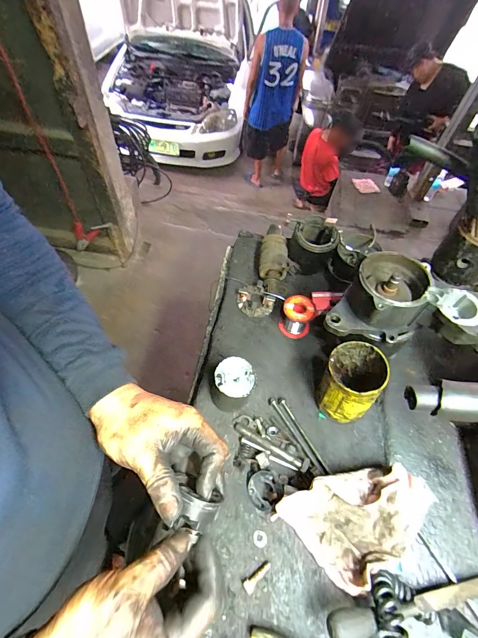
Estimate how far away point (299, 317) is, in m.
0.53
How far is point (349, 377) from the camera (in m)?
0.42
